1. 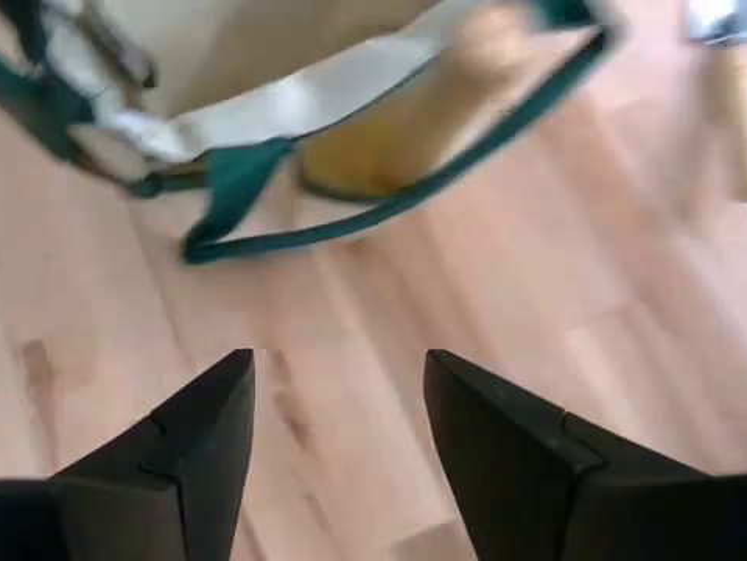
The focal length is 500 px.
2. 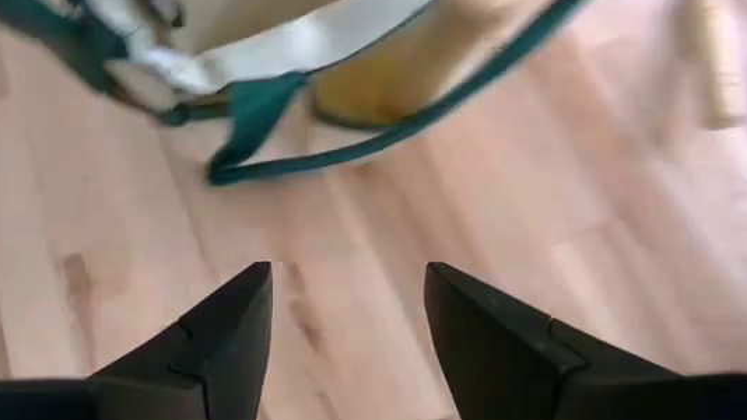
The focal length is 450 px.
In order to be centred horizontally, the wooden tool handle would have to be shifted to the left.
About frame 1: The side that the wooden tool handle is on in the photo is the right.
